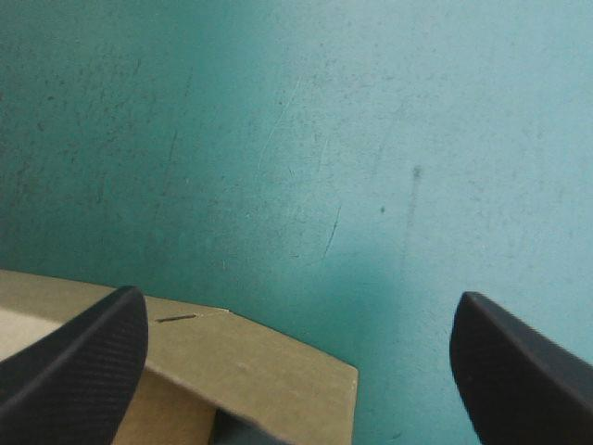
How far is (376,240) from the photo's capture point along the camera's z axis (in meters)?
0.340

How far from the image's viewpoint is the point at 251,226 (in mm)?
354

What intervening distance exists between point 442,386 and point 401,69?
9.22 inches

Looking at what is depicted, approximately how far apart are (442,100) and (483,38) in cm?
5.7

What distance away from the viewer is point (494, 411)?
10.0 centimetres

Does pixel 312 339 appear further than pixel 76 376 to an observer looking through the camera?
Yes

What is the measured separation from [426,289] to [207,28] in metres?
0.271

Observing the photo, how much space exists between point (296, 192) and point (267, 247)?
48 mm

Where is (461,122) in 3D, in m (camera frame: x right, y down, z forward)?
(0.125, -0.058, 0.344)

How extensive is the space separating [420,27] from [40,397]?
1.172 feet

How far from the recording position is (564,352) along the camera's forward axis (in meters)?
0.090

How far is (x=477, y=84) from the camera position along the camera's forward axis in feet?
1.135

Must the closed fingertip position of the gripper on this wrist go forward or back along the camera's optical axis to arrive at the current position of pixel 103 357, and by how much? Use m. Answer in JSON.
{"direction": "back", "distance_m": 0.025}

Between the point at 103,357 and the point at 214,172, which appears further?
the point at 214,172

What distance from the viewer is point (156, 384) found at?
1.106 ft

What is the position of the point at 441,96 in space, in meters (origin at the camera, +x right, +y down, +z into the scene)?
(0.111, -0.079, 0.348)

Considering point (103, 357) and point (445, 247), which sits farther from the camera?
point (445, 247)

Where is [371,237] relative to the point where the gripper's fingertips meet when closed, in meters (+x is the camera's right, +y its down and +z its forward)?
(0.055, -0.005, 0.218)

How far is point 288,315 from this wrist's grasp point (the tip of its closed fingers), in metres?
0.226

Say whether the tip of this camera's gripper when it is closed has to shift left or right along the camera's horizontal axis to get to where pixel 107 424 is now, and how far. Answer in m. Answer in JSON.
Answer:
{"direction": "left", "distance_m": 0.042}

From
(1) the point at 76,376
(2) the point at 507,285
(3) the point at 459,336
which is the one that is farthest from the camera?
(2) the point at 507,285

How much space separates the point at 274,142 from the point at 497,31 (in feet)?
0.618

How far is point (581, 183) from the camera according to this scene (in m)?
0.326

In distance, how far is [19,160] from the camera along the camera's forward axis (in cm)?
38.3

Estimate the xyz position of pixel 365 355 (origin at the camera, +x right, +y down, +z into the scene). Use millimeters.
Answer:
(51, 111, 330)

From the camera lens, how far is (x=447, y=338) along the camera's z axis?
324mm

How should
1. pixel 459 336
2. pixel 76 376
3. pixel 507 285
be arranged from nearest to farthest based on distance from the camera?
1. pixel 76 376
2. pixel 459 336
3. pixel 507 285
